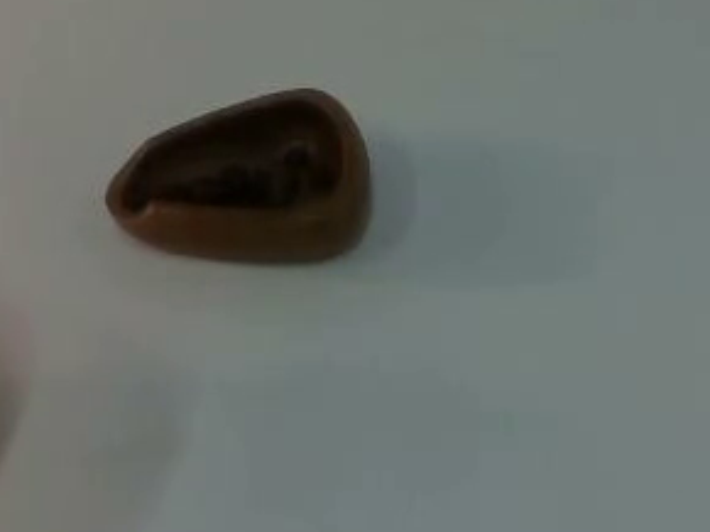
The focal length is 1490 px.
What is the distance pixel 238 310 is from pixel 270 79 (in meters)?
0.128

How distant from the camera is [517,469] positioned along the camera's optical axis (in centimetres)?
47.0

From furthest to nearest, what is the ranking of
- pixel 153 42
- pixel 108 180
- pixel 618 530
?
1. pixel 153 42
2. pixel 108 180
3. pixel 618 530

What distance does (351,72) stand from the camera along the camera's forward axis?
0.621 m

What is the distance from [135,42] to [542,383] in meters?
0.254

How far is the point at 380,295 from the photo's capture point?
1.743 ft

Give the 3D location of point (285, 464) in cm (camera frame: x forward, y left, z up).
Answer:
(48.2, 2.3, -6.4)

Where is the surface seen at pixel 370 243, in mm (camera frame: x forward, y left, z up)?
(549, -6, 8)

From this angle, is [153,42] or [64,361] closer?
[64,361]

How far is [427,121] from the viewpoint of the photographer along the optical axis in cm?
59.4

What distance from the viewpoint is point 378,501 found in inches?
18.41

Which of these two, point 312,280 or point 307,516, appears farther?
point 312,280

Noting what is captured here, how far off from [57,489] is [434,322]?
0.136 m

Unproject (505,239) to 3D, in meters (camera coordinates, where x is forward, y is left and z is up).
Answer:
(0.544, -0.055, 0.010)

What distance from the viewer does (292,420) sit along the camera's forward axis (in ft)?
1.624

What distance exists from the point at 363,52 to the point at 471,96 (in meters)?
0.054

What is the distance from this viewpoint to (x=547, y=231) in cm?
54.4

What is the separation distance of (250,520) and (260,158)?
15.0 cm

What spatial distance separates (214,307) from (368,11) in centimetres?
17.7

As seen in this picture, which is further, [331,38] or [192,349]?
[331,38]

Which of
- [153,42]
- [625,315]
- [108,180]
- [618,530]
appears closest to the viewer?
[618,530]

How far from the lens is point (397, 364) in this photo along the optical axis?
50.7cm

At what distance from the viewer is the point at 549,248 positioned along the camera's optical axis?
21.15 inches
